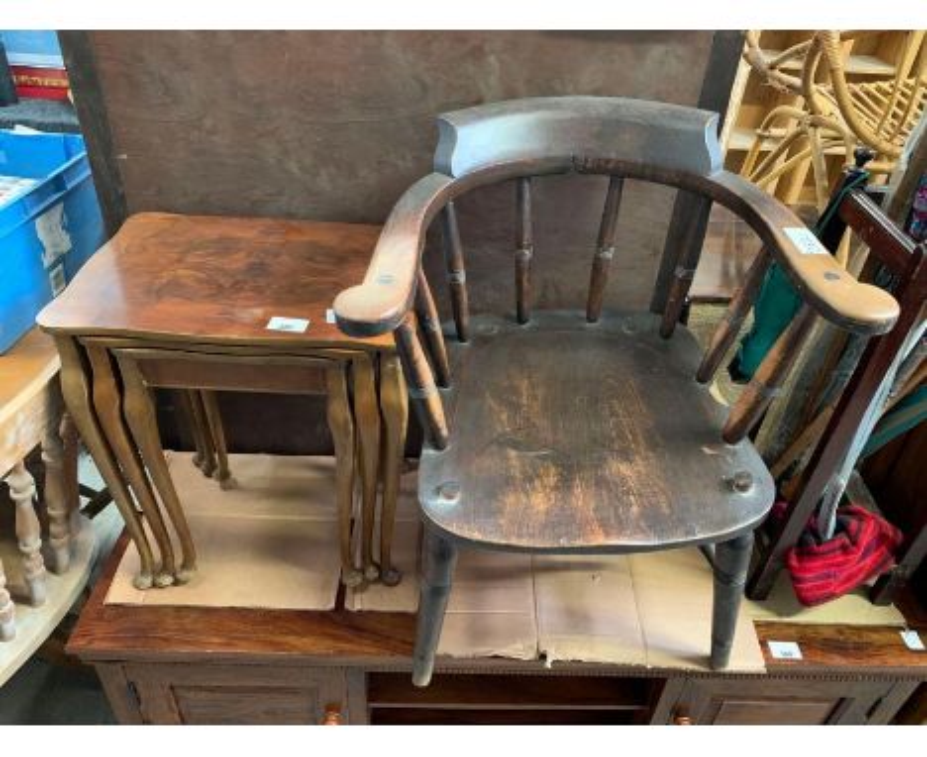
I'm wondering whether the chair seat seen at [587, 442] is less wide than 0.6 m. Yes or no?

Yes

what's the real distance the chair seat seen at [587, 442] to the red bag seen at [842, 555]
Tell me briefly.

Somewhere around 0.43 m.

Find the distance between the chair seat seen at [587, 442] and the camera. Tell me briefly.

1.29 m or so.

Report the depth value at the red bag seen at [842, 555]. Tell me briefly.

Somewhere near 1.41 m.

